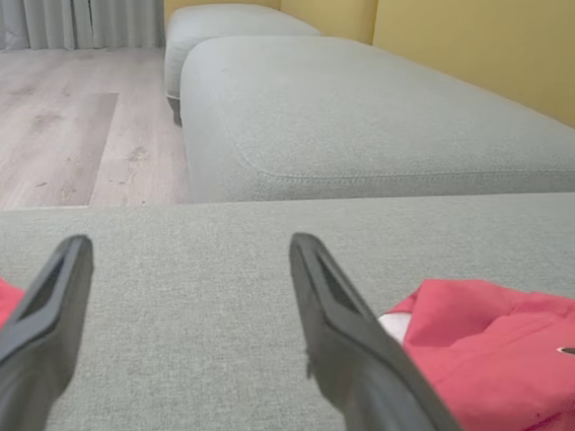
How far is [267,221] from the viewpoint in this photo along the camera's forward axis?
1.355 ft

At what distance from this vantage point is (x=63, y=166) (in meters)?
1.411

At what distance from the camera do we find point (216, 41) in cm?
144.6

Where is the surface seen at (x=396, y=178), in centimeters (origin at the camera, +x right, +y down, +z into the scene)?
(12.9, -4.5, 63.9)

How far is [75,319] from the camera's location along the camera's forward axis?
8.3 centimetres

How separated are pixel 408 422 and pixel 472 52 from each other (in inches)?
48.18

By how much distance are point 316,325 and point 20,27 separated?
388.5 centimetres

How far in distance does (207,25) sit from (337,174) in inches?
57.54

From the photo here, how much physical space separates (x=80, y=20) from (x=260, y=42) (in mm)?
2547

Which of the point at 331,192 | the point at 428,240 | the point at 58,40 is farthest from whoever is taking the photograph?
the point at 58,40

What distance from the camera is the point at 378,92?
86.1 centimetres

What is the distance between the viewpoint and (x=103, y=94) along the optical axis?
2.191m

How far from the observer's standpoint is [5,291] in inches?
9.47

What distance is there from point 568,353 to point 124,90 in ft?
7.703

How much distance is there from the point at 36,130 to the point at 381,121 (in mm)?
1432

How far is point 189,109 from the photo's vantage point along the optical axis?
1.198m

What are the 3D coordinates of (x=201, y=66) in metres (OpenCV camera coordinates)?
(-0.215, -0.376, 1.224)

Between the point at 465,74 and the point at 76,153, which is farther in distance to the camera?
the point at 76,153

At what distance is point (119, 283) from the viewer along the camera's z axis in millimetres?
307

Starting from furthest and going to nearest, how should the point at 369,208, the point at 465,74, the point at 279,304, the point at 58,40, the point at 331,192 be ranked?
the point at 58,40 → the point at 465,74 → the point at 331,192 → the point at 369,208 → the point at 279,304

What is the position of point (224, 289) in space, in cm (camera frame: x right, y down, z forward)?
(-3.9, 4.6, 30.9)

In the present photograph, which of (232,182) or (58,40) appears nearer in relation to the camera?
(232,182)

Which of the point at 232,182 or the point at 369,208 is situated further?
the point at 232,182
